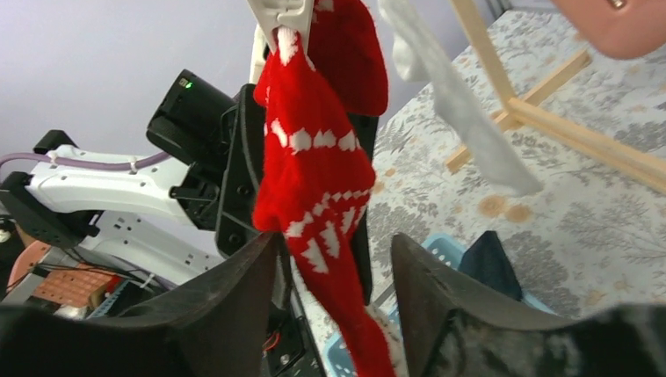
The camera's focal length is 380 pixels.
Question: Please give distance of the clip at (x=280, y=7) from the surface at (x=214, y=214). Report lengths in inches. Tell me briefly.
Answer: I get 10.0 inches.

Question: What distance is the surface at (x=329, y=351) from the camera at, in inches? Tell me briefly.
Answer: About 17.9 inches.

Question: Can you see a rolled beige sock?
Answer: no

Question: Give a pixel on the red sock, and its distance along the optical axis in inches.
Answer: (x=311, y=161), 5.0 inches

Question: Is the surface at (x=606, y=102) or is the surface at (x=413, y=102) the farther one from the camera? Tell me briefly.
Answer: The surface at (x=413, y=102) sits farther back.

